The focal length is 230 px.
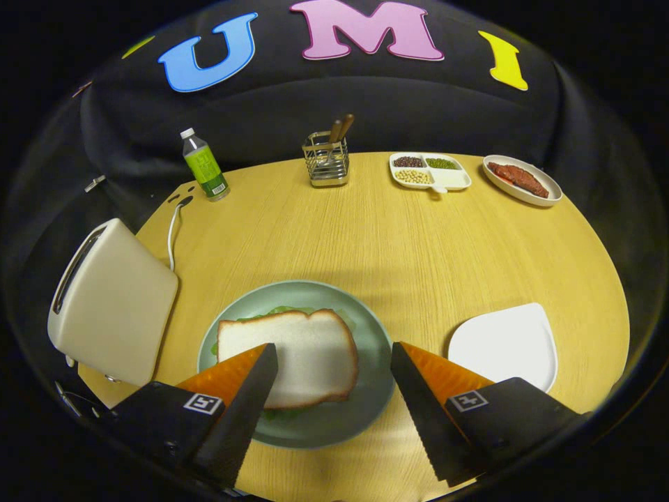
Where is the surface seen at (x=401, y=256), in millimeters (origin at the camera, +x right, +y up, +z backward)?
(88, -9, -294)

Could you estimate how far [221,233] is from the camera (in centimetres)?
40.3

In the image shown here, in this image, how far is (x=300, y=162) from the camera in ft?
1.89

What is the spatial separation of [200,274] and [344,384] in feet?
0.98

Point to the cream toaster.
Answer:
(111,302)

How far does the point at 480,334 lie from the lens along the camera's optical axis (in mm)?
185

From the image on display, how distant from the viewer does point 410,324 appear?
0.729 feet

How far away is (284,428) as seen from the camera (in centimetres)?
14.1

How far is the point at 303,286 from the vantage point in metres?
0.25

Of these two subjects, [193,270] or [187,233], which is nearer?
[193,270]

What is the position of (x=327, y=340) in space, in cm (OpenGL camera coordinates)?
(-0.7, -9.8, -20.4)

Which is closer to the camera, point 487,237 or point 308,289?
point 308,289

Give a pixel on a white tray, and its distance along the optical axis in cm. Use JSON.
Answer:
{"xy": [505, 345], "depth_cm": 16.6}

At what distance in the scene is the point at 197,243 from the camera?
39.5 cm

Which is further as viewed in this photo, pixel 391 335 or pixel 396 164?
pixel 396 164

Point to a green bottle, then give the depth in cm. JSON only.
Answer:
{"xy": [204, 166], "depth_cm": 43.0}

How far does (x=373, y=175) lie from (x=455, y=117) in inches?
13.90

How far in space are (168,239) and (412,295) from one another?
471 mm

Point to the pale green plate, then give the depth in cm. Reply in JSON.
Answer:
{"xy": [373, 335], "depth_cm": 20.5}

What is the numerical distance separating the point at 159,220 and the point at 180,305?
410 millimetres

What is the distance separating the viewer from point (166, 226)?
48.0 cm
